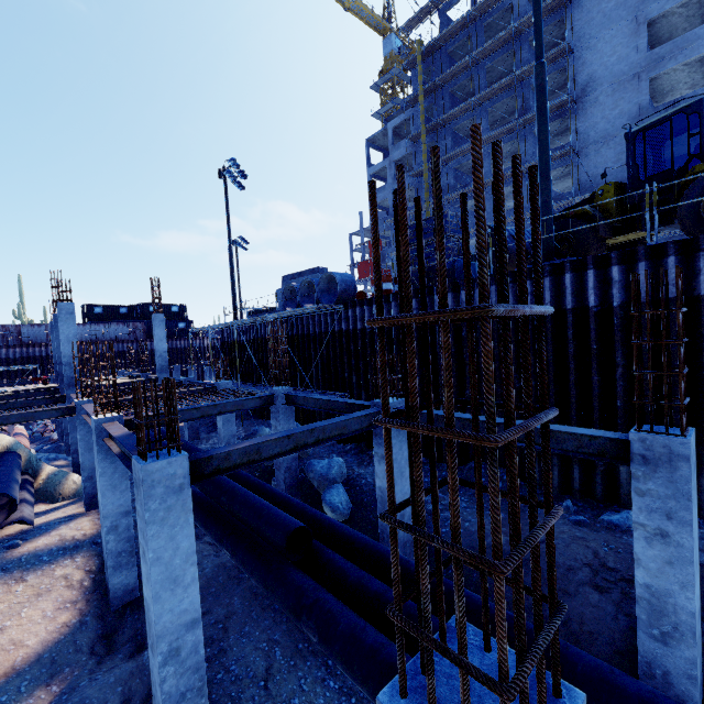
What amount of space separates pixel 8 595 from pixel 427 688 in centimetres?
1211

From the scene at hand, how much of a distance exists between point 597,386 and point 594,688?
6.43 m

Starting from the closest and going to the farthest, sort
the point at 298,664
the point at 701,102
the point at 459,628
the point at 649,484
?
the point at 459,628
the point at 649,484
the point at 298,664
the point at 701,102

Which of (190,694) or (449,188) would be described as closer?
(190,694)

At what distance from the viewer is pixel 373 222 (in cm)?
139

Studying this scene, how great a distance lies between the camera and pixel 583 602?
21.3 ft

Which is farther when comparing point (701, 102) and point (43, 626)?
point (701, 102)

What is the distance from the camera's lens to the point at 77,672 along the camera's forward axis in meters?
7.15

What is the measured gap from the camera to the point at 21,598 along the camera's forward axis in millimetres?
8492

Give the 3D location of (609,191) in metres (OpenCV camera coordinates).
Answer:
(8.35, -5.18, 11.40)

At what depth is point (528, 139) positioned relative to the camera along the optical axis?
3161 centimetres

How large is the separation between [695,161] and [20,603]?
69.3 feet

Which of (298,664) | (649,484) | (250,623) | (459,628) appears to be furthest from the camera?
(250,623)

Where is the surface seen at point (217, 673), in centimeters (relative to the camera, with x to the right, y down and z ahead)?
(-259, 617, 675)

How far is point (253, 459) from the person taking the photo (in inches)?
241

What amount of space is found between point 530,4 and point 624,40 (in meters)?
11.7

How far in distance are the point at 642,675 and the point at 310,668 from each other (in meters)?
5.45

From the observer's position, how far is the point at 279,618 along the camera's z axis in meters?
7.72

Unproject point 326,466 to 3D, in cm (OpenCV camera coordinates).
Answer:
(-89, 395, 1211)

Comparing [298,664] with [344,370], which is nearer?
[298,664]

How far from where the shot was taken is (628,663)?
18.0 ft

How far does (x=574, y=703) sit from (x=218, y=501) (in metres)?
9.31

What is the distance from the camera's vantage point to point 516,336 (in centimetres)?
1027
